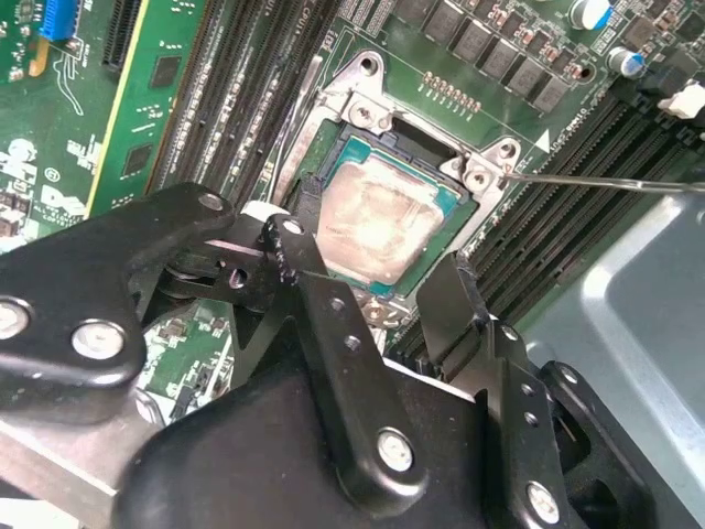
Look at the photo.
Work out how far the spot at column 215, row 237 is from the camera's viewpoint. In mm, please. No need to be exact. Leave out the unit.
99
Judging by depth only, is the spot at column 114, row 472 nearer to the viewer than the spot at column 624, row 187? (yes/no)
Yes
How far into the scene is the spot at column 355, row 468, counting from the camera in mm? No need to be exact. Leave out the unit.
57
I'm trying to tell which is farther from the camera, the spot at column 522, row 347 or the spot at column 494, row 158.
spot at column 494, row 158
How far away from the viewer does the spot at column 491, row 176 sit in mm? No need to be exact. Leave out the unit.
152
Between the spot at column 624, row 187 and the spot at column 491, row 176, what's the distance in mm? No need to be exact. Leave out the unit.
50
